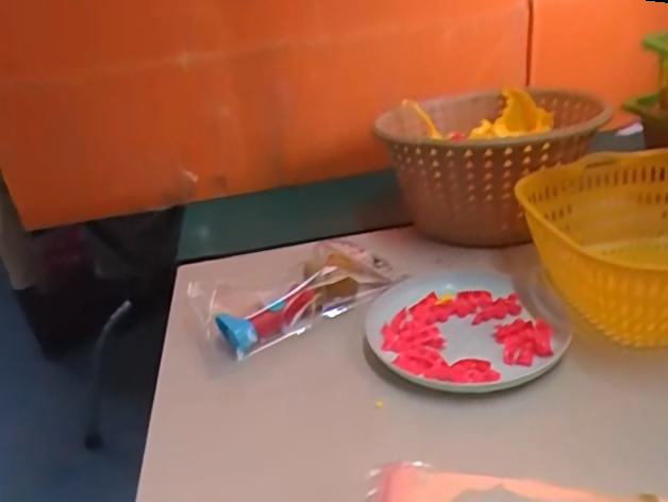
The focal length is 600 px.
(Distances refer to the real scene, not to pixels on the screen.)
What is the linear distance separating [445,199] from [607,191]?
0.462ft

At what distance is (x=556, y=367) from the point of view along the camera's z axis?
0.406m

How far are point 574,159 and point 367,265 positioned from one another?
0.205 meters

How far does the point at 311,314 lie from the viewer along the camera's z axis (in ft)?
1.630

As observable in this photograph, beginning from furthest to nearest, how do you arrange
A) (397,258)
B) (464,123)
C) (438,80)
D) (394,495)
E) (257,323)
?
1. (438,80)
2. (464,123)
3. (397,258)
4. (257,323)
5. (394,495)

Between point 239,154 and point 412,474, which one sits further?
point 239,154

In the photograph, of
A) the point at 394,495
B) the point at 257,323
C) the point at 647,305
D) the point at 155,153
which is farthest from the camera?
the point at 155,153

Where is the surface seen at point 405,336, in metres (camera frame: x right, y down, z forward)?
(0.055, 0.065, 0.457)

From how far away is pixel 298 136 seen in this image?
0.913 m

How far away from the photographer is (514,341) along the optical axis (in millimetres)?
435

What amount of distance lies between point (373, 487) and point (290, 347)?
0.185 meters

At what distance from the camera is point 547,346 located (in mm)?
427

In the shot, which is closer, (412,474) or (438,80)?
(412,474)

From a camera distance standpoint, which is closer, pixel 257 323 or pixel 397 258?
pixel 257 323

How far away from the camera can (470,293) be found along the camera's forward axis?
1.627 ft

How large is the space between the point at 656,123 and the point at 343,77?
41.3 centimetres

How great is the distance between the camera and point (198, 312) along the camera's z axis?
1.621ft

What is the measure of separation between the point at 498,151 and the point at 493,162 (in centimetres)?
1.1

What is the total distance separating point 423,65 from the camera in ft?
3.170

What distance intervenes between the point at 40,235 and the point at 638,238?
137.0cm

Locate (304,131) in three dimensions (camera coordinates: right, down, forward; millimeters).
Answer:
(-45, -186, 930)

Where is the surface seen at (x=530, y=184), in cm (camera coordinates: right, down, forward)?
(16.7, -5.7, 51.1)

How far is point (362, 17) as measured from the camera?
730 mm
